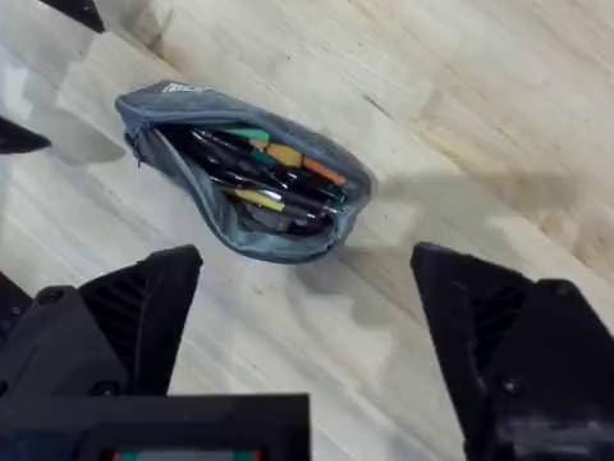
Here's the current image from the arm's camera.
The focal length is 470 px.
<question>How long is the bag at column 246, row 174 from one end to the other? Tell me briefly.</question>
<answer>Looks like 0.220 m.</answer>
<question>Can you tell whether the bag at column 246, row 174 is broader than 0.07 m? Answer yes or no.</question>
<answer>yes</answer>
<question>Tell me the distance between the camera and the bag at column 246, row 174. Tell me briefly.</question>
<answer>Its depth is about 0.424 m.</answer>
